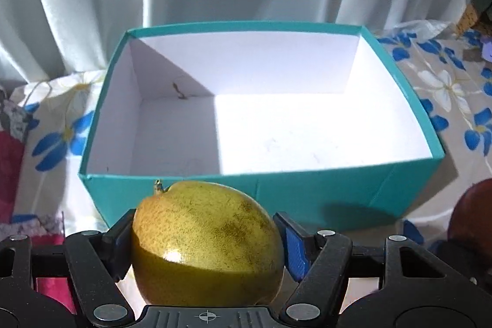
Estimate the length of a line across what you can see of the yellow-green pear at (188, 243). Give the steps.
Actual span ≈ 5.5 cm
Opposite edges: (131, 243), (282, 243)
Apparent span = 282 − 131 = 151 px
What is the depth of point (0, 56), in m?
0.427
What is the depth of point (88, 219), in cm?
31.4
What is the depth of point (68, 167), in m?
0.360
